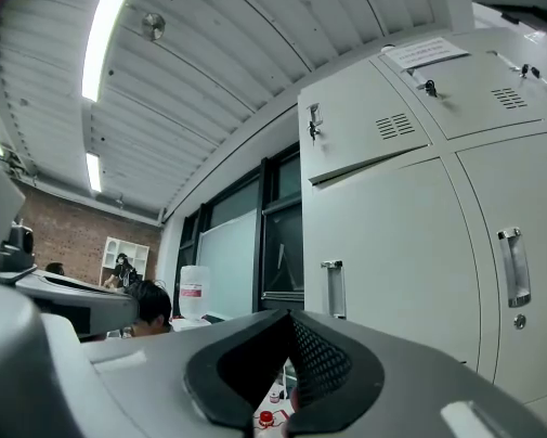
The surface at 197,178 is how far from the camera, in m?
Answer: 2.549 meters.
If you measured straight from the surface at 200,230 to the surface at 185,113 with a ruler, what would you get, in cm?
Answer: 182.5 centimeters.
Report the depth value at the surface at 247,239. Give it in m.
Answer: 1.798 meters.
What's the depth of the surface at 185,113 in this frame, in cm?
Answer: 164.8 centimeters.
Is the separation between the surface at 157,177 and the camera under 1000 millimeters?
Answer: No.
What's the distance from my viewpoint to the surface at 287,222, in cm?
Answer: 153.5 centimeters.
